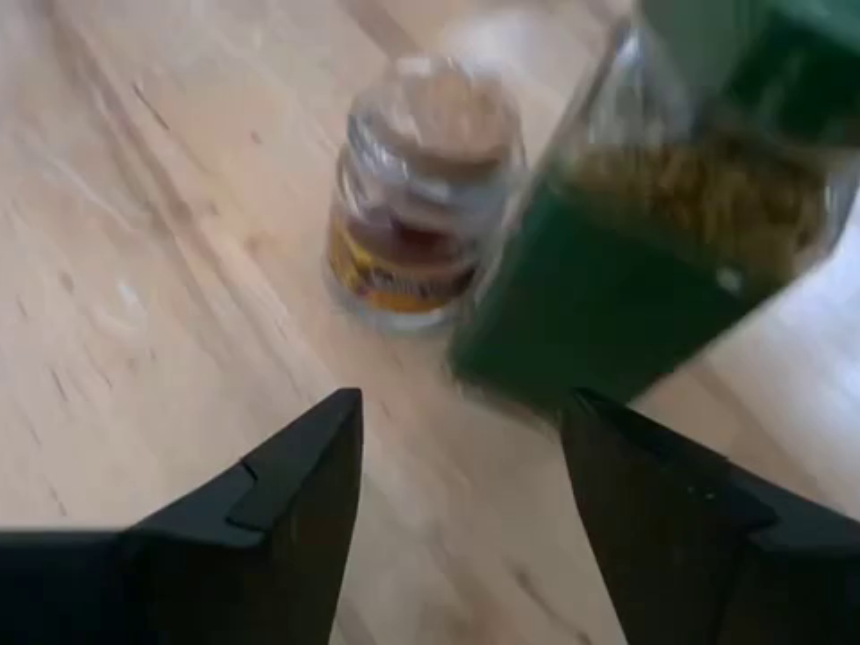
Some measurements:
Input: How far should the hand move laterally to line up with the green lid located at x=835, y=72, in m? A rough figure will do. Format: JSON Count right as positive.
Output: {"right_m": 0.03}
